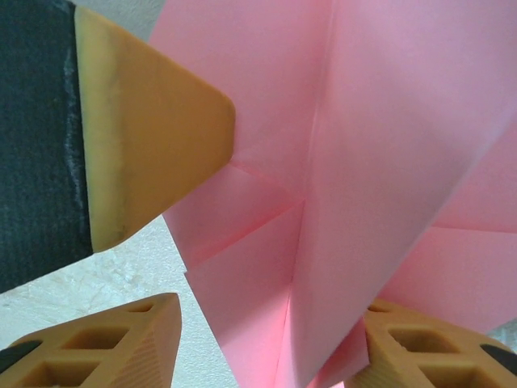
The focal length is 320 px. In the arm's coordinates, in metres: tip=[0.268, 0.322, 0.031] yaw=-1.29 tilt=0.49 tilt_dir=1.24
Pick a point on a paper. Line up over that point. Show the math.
Paper: pixel (374, 161)
Where the gripper would land: (261, 303)
Gap right in the picture ≈ 0.030 m
Gap up in the picture ≈ 0.045 m
Picture right, in the arm's axes = (cos(yaw), sin(yaw)) = (cos(-1.29), sin(-1.29)) = (0.277, -0.961)
Picture up, in the arm's axes = (-sin(yaw), cos(yaw)) = (0.961, 0.277)
Move = gap right × picture right + gap up × picture up = 0.030 × (0.277, -0.961) + 0.045 × (0.961, 0.277) = (0.052, -0.016) m
Target = tip + move = (0.268, 0.322) + (0.052, -0.016) = (0.320, 0.306) m
Distance to move = √(0.052² + (-0.016)²) = 0.054 m
Lined up already (within 0.02 m)? 0.054 ≥ 0.02, so no
